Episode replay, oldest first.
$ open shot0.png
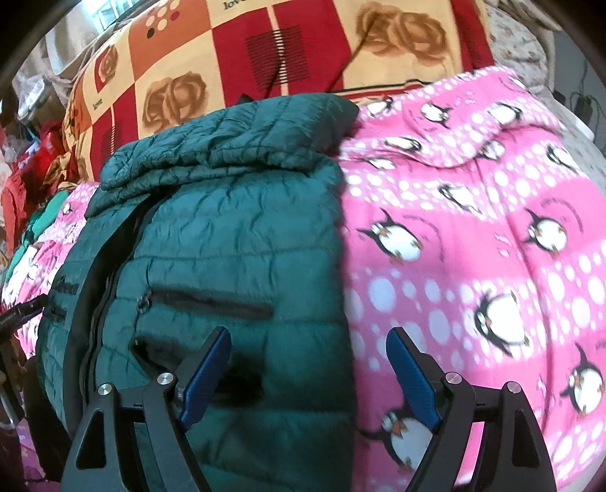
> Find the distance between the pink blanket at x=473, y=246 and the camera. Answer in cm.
17 cm
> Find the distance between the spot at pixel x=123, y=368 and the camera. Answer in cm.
12 cm
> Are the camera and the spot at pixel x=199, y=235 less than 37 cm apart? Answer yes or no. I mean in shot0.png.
Yes
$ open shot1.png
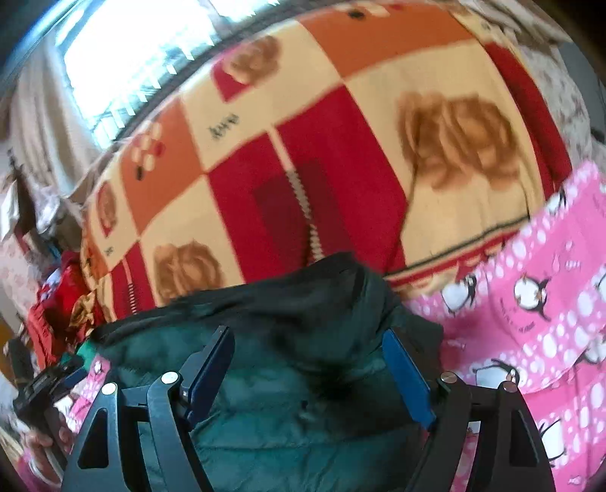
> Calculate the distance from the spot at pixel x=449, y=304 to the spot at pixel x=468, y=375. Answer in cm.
9 cm
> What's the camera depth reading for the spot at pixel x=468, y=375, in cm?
17 cm
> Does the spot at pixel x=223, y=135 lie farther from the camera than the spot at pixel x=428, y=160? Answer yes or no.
Yes
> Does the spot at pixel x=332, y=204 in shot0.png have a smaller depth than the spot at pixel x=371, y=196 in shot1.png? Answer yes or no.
Yes
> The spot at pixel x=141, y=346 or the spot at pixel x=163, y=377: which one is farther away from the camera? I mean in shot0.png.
The spot at pixel x=141, y=346
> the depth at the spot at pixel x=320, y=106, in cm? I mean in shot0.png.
24 cm
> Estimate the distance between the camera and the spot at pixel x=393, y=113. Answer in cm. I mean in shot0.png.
29 cm
